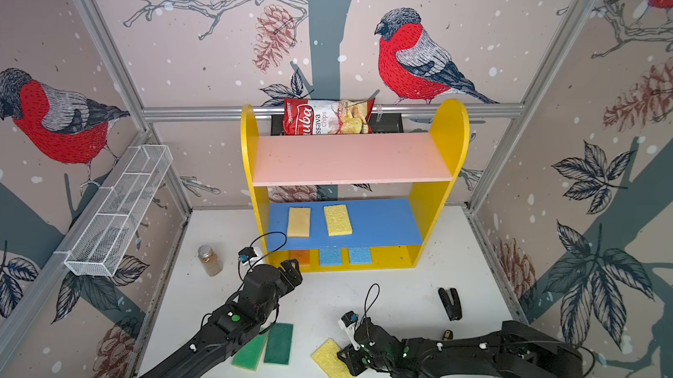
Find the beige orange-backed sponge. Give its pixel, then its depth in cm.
(298, 225), 96.2 cm
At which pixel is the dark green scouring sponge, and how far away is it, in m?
(279, 339), 0.869 m
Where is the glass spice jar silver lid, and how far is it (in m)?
(212, 265), 0.980 m
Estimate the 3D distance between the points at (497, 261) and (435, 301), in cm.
34.8
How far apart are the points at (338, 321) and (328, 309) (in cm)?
14.4
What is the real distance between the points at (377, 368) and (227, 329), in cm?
38.6
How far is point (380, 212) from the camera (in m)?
1.021
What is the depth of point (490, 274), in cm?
102.9
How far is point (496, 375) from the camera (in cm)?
45.6
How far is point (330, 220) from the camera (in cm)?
98.2
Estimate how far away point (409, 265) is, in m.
1.044
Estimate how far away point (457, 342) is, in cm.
55.8
